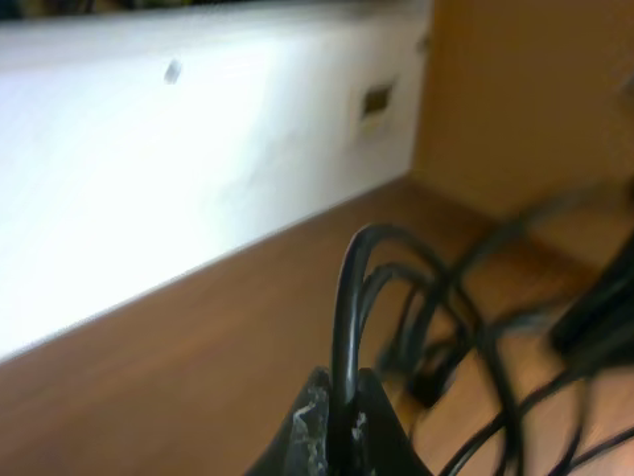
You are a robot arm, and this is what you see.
**distance from camera to point 49,58?**
0.492 meters

**What depth would a depth sensor at the camera report for point 188,109?**
0.617 meters

**Which is further off, point 205,134 or point 457,103?**
point 457,103

**How far does point 278,317 lie from the point of view of this shot?**
0.679 meters

